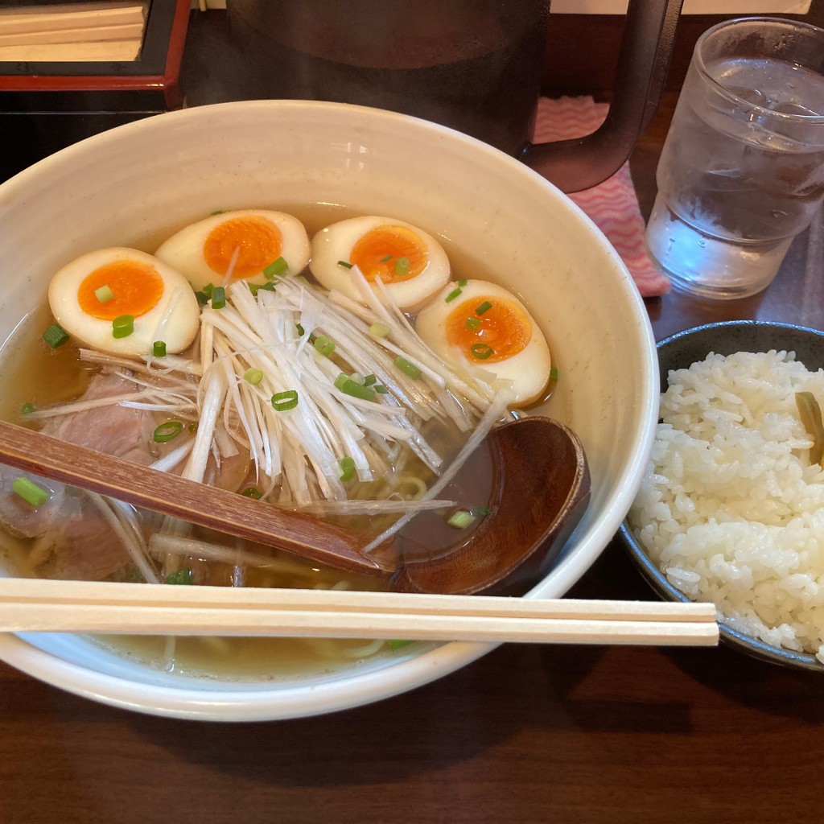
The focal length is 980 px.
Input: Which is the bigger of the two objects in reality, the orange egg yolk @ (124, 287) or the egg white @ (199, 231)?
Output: The egg white
